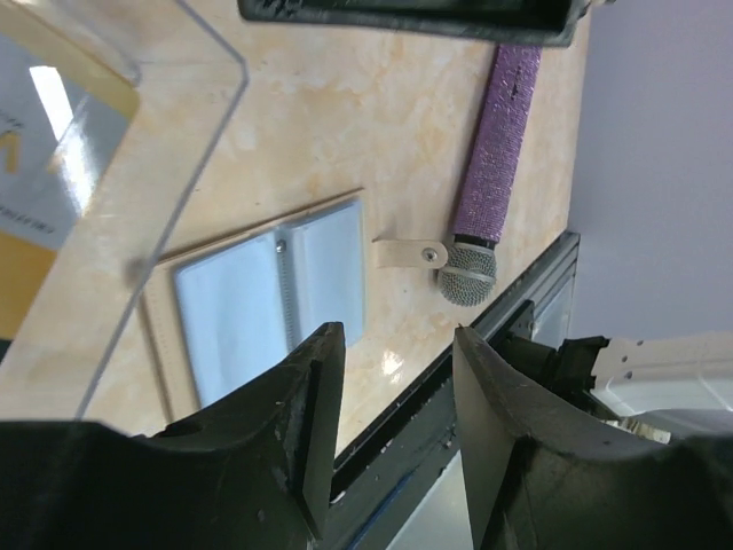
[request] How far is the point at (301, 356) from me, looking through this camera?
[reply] About 11.4 cm
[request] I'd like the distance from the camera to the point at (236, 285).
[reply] About 25.7 cm
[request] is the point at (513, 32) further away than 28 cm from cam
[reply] No
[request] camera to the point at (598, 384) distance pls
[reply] About 47.0 cm
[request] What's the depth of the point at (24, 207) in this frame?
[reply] About 18.0 cm
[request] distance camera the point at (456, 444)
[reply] About 54.8 cm
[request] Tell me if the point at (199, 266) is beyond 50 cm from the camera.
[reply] No
